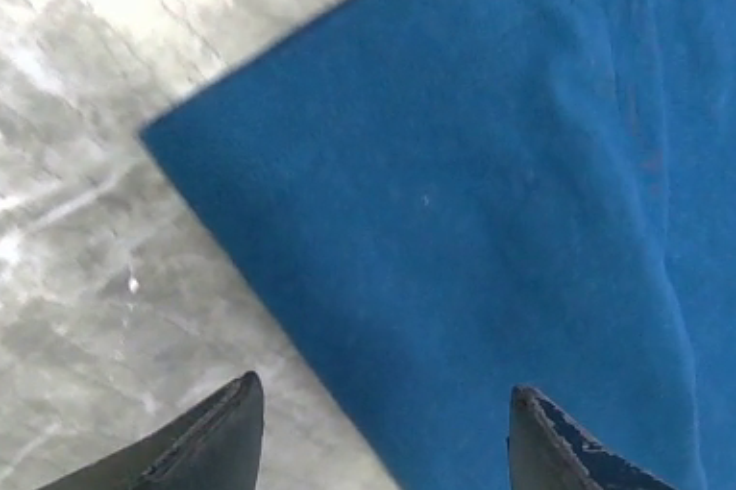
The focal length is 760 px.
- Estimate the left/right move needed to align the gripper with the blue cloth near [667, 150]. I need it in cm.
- Roughly 8.2 centimeters to the right.
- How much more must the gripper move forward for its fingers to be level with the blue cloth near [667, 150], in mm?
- Looks like 104 millimeters.
